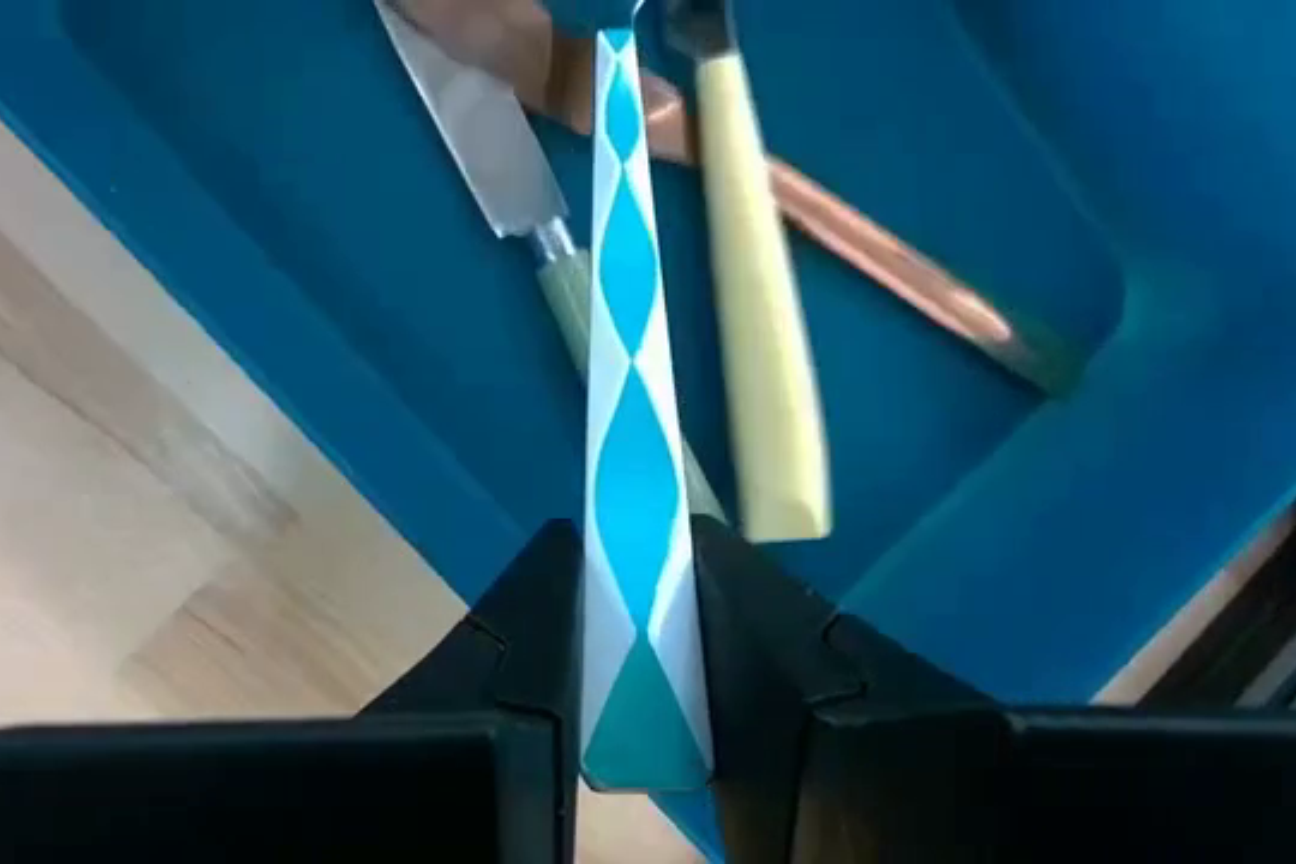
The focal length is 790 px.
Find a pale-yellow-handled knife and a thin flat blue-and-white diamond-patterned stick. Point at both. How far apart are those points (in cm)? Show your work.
Pale-yellow-handled knife: at (759, 337), depth ≈ 18.0 cm
Thin flat blue-and-white diamond-patterned stick: at (627, 286), depth ≈ 11.5 cm
Offset in the image plane ≈ 3.5 cm
Depth offset = 18.0 - 11.5 = 6.5 cm
Distance = √(offset in the image plane² + depth offset²) = √(3.5² + 6.5²) = 7.4 cm
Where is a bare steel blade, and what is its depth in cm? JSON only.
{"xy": [488, 145], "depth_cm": 17.6}
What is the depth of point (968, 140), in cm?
19.9
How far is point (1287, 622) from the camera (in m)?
0.206
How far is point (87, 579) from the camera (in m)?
0.178
